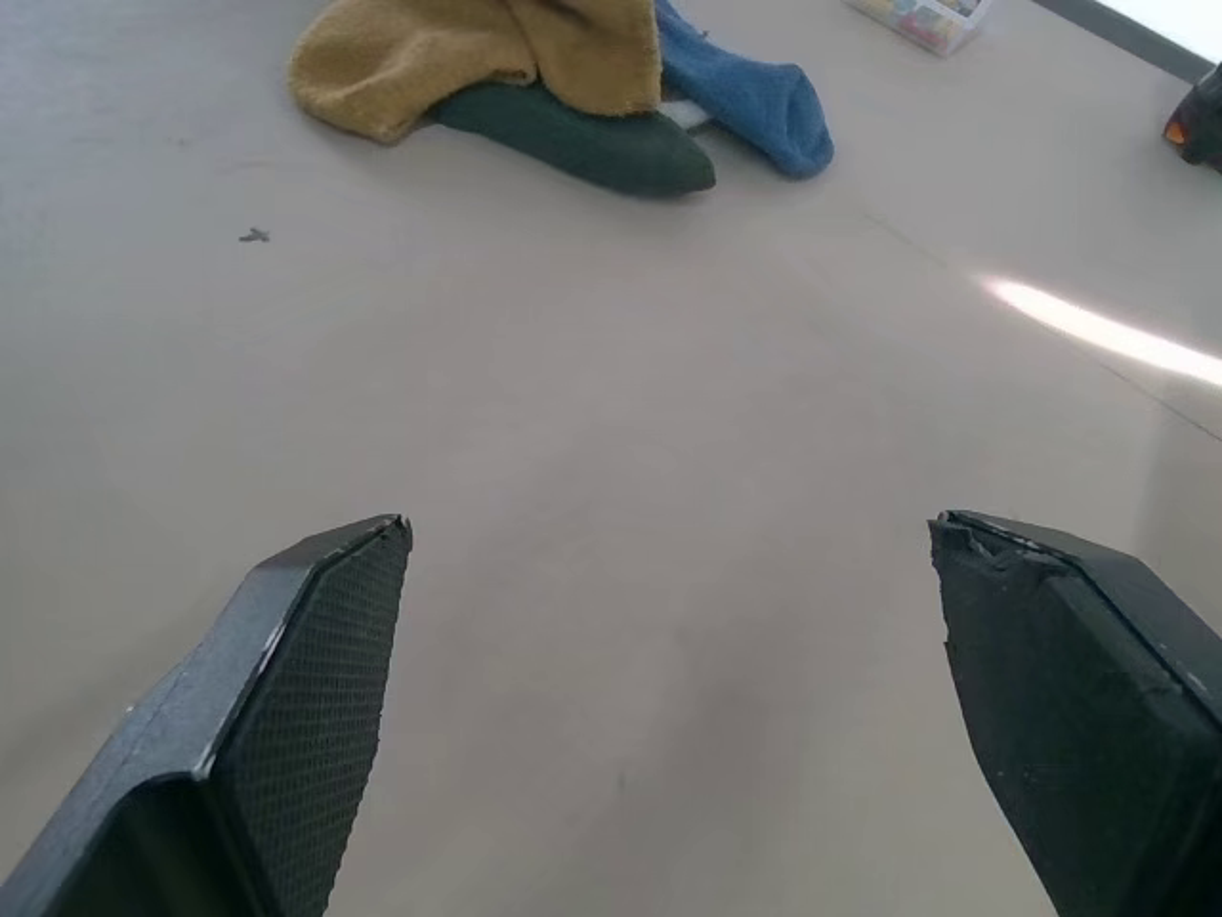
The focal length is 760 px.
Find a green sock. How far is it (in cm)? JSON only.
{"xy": [638, 153], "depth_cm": 29.5}
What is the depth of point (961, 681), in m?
0.090
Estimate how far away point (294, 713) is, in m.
0.066
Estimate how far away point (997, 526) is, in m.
0.090
